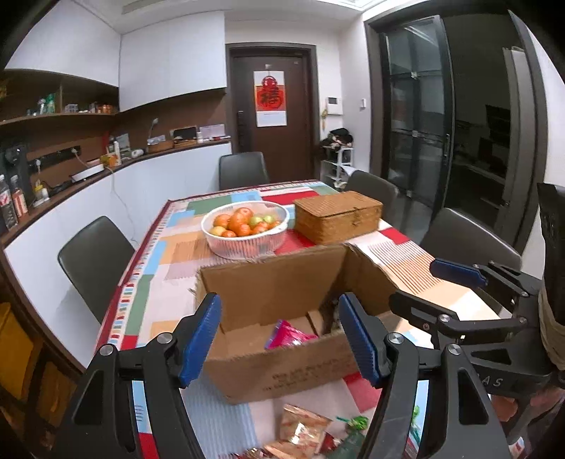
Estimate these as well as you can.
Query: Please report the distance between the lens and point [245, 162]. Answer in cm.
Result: 165.9 centimeters
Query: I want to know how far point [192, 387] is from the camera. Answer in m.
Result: 0.262 meters
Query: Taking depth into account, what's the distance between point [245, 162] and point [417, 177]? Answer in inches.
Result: 54.9 inches
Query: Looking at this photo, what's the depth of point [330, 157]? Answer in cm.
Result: 219.8 centimeters
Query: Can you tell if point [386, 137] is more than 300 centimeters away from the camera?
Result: No
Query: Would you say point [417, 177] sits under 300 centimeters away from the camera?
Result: Yes
